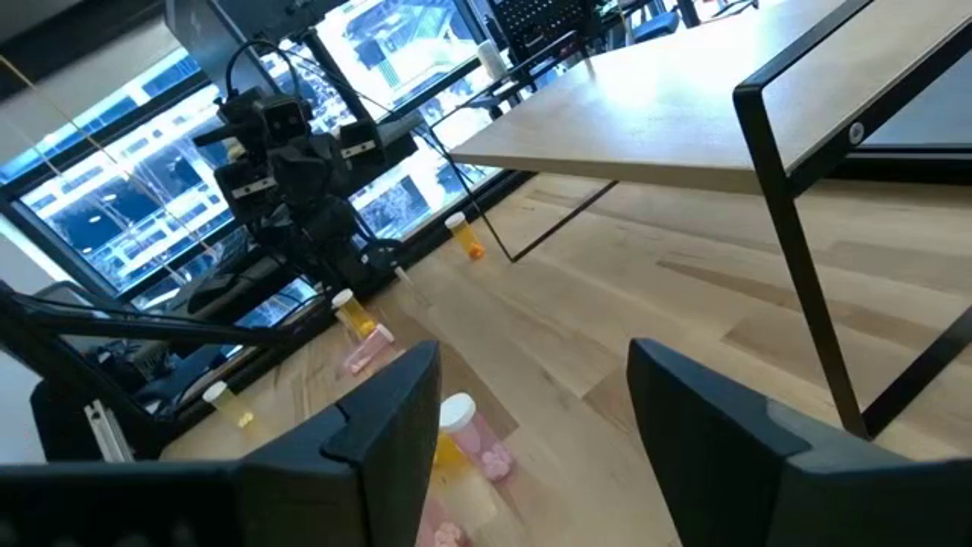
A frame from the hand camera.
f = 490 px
how far in front of the tool tip is the pink bottle at [463, 424], along the approach

approximately 152 millimetres

Is the pink bottle at [463, 424] left or right of the robot hand?

left

